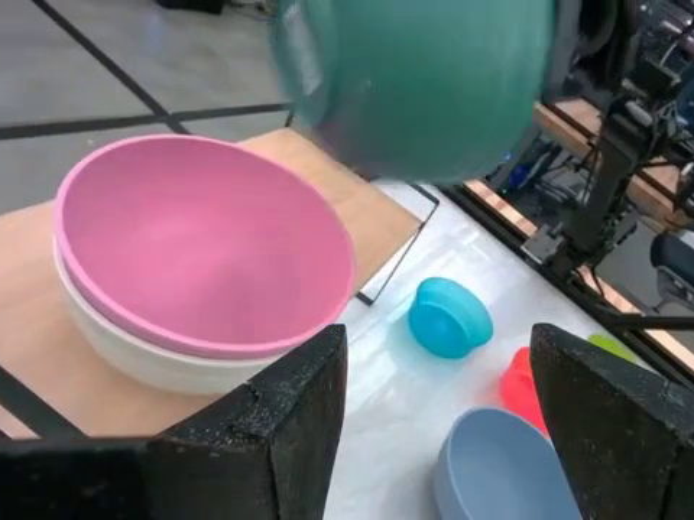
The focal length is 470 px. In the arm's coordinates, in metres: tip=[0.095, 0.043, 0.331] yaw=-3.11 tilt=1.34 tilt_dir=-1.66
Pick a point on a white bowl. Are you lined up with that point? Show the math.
White bowl: at (148, 354)
Going straight down, the gripper lands: below the image
Offset right in the image ≈ -0.073 m
Offset up in the image ≈ 0.066 m
Image right, in the arm's axes = (cos(yaw), sin(yaw)) = (cos(-3.11), sin(-3.11)) = (-1.000, -0.032)
Image up, in the arm's axes = (-sin(yaw), cos(yaw)) = (0.032, -1.000)
Move = offset right * image right + offset up * image up = -0.073 * (-1.000, -0.032) + 0.066 * (0.032, -1.000) = (0.075, -0.064) m
New position = tip + move = (0.095, 0.043) + (0.075, -0.064) = (0.170, -0.021) m
Length of the move = sqrt(0.075^2 + (-0.064)^2) = 0.099 m
Lined up (within 0.02 m)? 0.099 >= 0.02, so no
